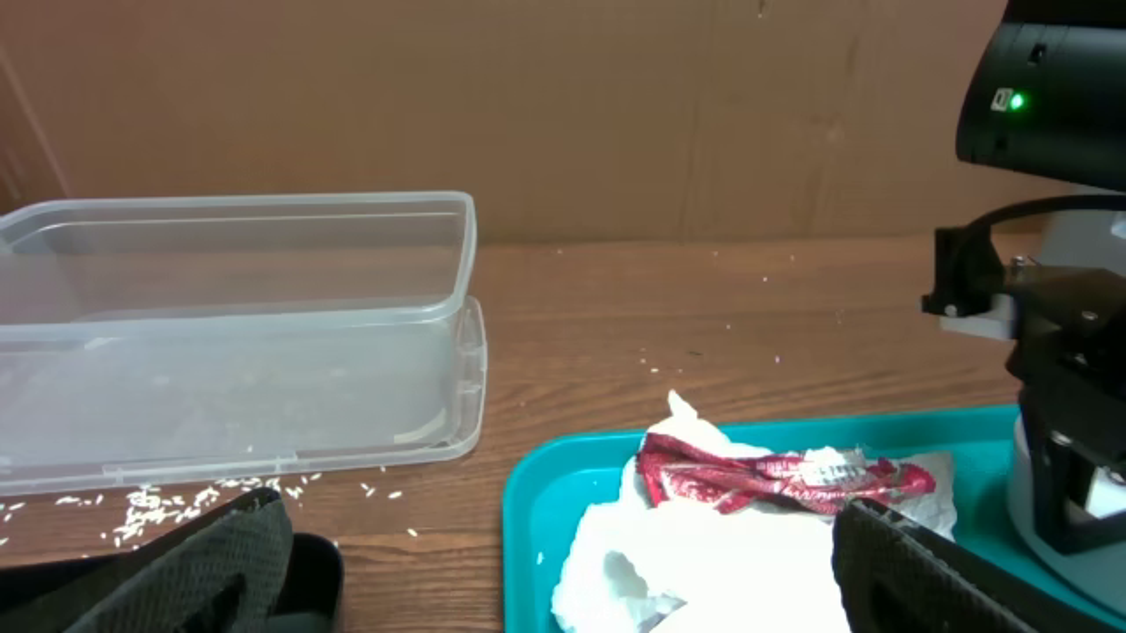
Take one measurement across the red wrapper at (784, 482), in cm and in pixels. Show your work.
Actual size ~ 13.4 cm
Opposite edges: (638, 467), (916, 496)
Size in the image = sqrt((916 - 638)**2 + (496 - 467)**2) = 280 px
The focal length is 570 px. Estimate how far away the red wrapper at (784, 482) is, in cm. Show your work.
Depth = focal length * actual size / size in the image = 570 * 13.4 / 280 = 27.3 cm
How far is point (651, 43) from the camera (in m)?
0.525
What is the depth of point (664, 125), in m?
0.567
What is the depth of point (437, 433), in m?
0.339
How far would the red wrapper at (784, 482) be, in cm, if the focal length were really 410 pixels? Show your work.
Depth = focal length * actual size / size in the image = 410 * 13.4 / 280 = 19.6 cm
